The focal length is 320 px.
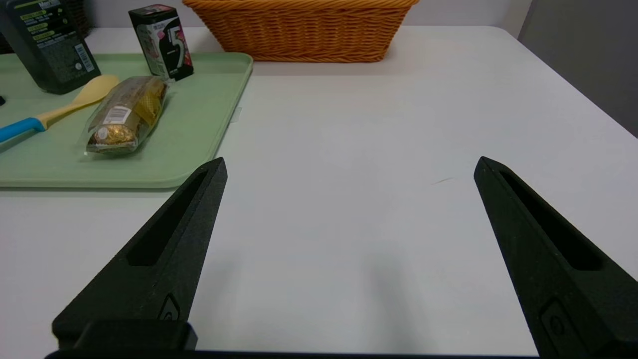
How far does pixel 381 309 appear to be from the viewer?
185 mm

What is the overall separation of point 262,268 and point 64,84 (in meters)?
0.361

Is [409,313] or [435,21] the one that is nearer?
[409,313]

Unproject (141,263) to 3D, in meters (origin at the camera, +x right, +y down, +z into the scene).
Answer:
(-0.043, 0.019, 0.076)

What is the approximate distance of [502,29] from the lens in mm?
543

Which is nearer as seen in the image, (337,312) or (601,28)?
(337,312)

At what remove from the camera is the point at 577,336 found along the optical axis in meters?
0.066

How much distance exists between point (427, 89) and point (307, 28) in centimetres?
16.8

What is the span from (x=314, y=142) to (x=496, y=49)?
0.353 metres

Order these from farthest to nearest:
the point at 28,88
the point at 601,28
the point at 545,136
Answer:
the point at 601,28
the point at 28,88
the point at 545,136

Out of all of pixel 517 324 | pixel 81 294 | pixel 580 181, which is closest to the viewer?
pixel 81 294

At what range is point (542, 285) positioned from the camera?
77 mm

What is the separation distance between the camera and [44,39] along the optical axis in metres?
0.351

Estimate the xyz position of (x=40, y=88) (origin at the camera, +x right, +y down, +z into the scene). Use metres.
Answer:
(-0.338, -0.112, 0.385)

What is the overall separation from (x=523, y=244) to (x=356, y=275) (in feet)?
0.419

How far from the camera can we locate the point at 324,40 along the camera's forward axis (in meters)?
0.421

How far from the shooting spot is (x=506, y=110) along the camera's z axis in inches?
13.61

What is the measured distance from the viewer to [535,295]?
3.16 inches

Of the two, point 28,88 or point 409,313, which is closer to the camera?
point 409,313

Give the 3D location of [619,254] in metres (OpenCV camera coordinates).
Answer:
(0.196, 0.048, 0.211)

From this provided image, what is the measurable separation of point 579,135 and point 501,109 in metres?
0.075

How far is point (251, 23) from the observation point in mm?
403

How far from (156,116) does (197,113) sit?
0.130ft
